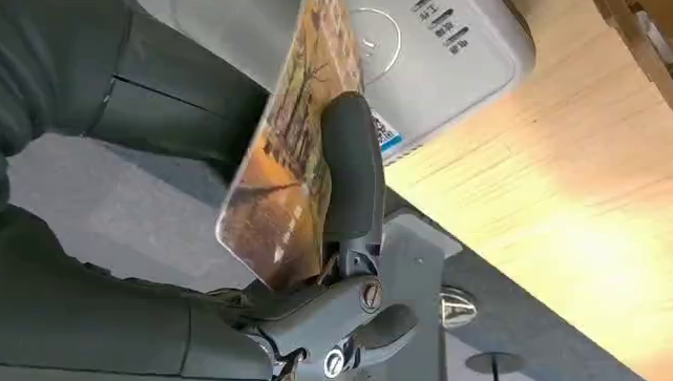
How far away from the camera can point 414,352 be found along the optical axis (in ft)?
4.162

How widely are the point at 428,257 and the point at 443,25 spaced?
4.511 feet

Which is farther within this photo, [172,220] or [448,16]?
[172,220]

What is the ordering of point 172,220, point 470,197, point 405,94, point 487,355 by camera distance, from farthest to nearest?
point 487,355, point 172,220, point 470,197, point 405,94

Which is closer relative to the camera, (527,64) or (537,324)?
(527,64)

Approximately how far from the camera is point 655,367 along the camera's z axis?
1.260 ft

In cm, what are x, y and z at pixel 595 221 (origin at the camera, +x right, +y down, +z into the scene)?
(13.9, 1.7, 24.5)

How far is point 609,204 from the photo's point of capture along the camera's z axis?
23.4 centimetres

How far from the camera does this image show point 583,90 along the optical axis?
7.30 inches

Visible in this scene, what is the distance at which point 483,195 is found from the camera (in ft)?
0.785

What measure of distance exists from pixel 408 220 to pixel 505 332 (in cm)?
99.2

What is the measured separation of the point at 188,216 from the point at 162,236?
0.645 feet

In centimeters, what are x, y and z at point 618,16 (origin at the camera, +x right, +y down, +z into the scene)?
(6.8, -4.2, 11.1)

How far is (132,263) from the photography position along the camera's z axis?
1891mm

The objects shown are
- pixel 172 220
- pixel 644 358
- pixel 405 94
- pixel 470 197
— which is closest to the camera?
pixel 405 94

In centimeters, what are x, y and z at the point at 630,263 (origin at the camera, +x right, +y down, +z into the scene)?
(17.5, 4.4, 27.2)

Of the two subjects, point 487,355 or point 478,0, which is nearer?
point 478,0

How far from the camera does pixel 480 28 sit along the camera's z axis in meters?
0.142

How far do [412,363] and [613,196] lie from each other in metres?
1.119

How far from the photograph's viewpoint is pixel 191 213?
62.15 inches

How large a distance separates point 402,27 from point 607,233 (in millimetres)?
183

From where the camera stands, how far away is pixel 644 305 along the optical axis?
306 mm

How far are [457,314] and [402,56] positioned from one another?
1.867 meters
